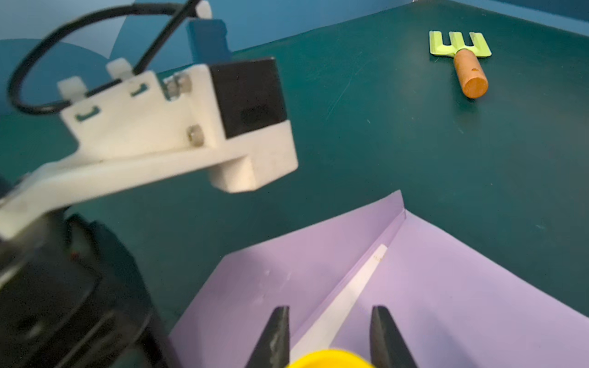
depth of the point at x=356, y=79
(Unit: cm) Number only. 36.0
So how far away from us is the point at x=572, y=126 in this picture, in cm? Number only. 25.5
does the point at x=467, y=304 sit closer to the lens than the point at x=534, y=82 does yep
